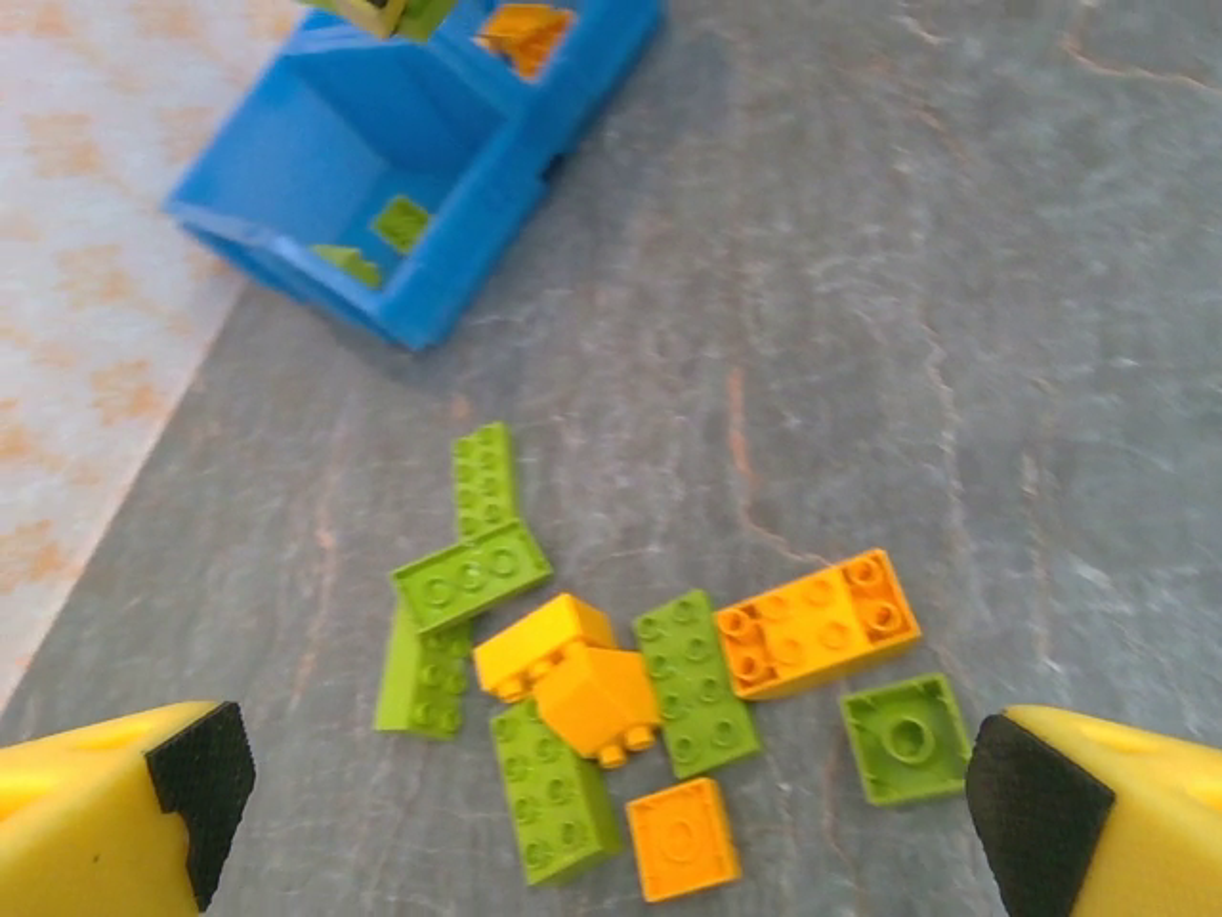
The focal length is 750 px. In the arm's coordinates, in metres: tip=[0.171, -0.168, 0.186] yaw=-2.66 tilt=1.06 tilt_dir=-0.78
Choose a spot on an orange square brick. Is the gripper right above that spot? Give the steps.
Orange square brick: at (680, 826)
Spot straight below the gripper: (899, 831)
Offset right in the picture ≈ -0.069 m
Offset up in the picture ≈ 0.004 m
Picture right, in the arm's axes = (cos(yaw), sin(yaw)) = (cos(-2.66), sin(-2.66)) = (-0.886, -0.463)
Picture up, in the arm's axes = (-sin(yaw), cos(yaw)) = (0.463, -0.886)
Move = offset right × picture right + offset up × picture up = -0.069 × (-0.886, -0.463) + 0.004 × (0.463, -0.886) = (0.063, 0.028) m
Target = tip + move = (0.171, -0.168) + (0.063, 0.028) = (0.234, -0.140) m
Length of the move = √(0.063² + 0.028²) = 0.069 m
Lined up (within 0.02 m)? 0.069 ≥ 0.02, so no
